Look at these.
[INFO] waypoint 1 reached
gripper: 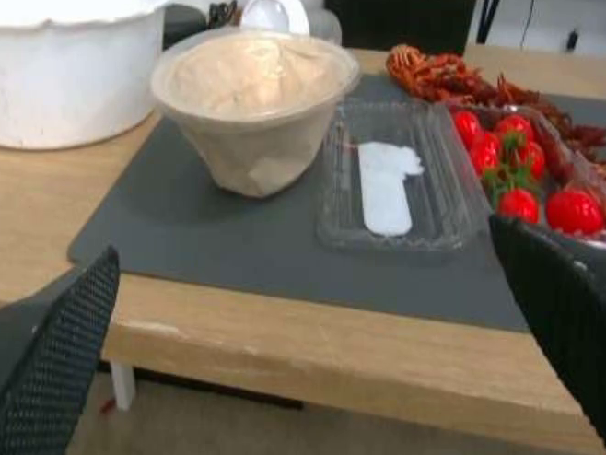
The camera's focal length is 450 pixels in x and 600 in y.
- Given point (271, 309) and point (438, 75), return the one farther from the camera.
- Point (438, 75).
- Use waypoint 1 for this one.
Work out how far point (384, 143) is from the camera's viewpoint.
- About 17.1 inches.
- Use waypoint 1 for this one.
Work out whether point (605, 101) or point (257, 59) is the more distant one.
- Point (605, 101).
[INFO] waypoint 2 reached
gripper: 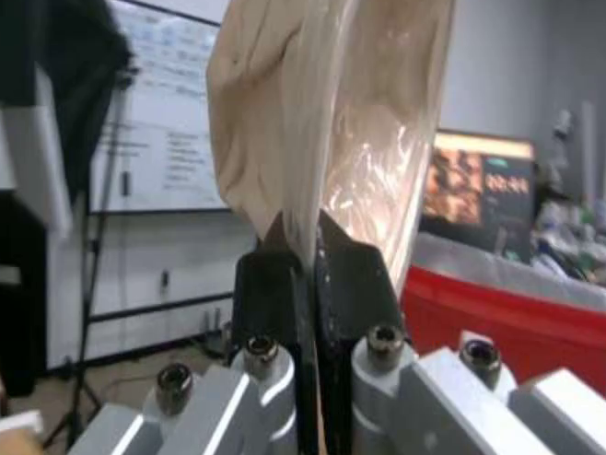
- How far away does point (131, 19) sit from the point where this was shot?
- About 92.3 inches.
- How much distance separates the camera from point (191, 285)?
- About 122.3 inches.
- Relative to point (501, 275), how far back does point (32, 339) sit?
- About 70.7 inches.
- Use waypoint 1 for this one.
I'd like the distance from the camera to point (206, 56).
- About 15.4 inches.
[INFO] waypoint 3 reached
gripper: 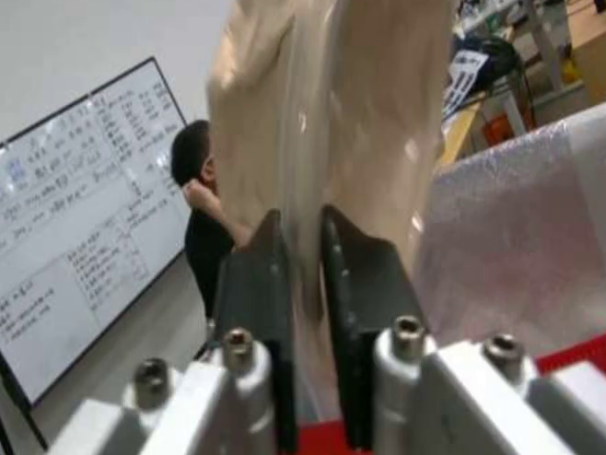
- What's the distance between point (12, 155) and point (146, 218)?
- About 30.0 inches.
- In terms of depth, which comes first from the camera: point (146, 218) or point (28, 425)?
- Point (28, 425).
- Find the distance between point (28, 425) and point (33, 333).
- About 13.3 inches.
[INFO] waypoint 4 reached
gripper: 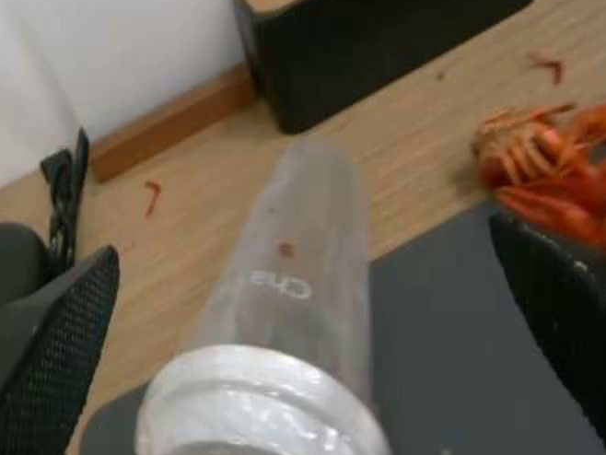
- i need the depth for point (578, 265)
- About 3.8 inches.
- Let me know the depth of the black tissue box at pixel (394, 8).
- About 13.4 inches.
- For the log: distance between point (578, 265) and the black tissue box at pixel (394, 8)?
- About 10.9 inches.
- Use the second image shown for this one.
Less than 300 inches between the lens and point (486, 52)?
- Yes.
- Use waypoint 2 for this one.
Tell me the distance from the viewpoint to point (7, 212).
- About 91.7 inches.
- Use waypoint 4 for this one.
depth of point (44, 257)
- About 12.8 inches.
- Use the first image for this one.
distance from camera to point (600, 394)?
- About 3.5 inches.
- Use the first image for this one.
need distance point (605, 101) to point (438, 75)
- About 8.9 inches.
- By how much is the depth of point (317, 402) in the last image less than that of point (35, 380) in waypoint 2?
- 92.5 inches.
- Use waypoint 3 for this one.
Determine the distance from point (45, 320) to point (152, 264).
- About 25.0 inches.
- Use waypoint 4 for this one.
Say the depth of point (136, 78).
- About 14.3 inches.
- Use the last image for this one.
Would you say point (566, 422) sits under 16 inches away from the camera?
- Yes.
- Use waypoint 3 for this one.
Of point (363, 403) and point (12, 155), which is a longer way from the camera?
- Point (12, 155).
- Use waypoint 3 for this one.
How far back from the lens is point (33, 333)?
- About 81.3 inches.
